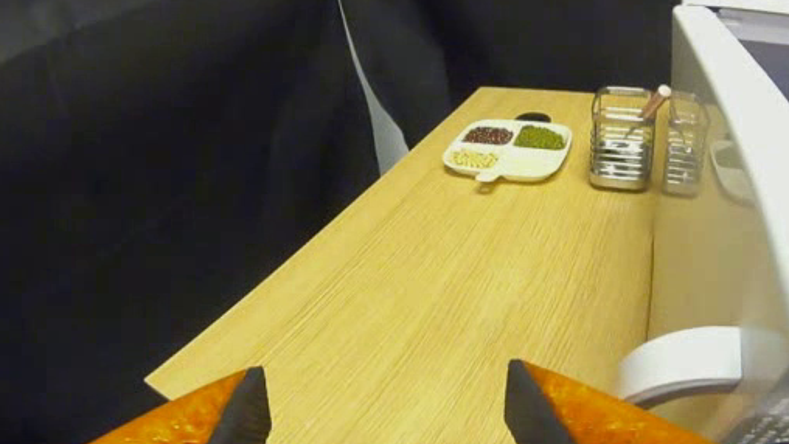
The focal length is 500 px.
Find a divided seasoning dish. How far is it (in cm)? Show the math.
Position in the image: (510, 149)
Edges: (446, 151), (569, 151)
Size in the image = 569 - 446 = 123 px
Real size ≈ 16.0 cm
Depth = focal length · real size / size in the image = 500 · 16.0 / 123 = 65.0 cm
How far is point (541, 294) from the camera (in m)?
0.40
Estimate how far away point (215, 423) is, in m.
0.10
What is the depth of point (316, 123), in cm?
105.4
